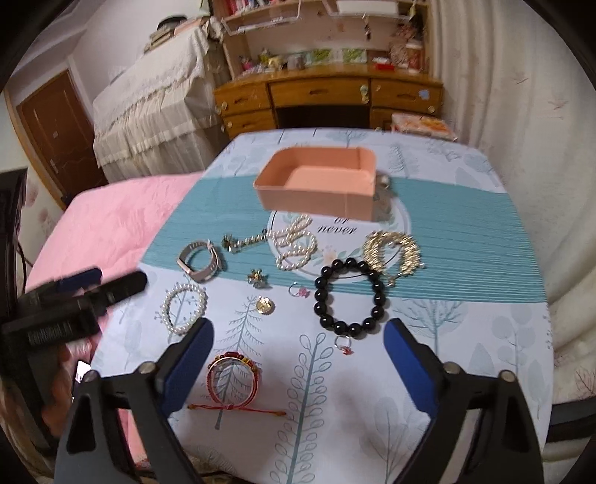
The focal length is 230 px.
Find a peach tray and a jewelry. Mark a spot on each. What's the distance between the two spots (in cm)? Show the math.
Peach tray: pixel (301, 178), depth ≈ 38.7 cm
Jewelry: pixel (340, 328), depth ≈ 21.6 cm
Gap across the image ≈ 21.2 cm
Depth gap = 38.7 - 21.6 = 17.1 cm
Total distance = √(gap across the image² + depth gap²) = √(21.2² + 17.1²) = 27.2 cm
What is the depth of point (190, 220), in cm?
37.6
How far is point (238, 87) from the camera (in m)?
0.92
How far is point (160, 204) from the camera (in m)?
0.66
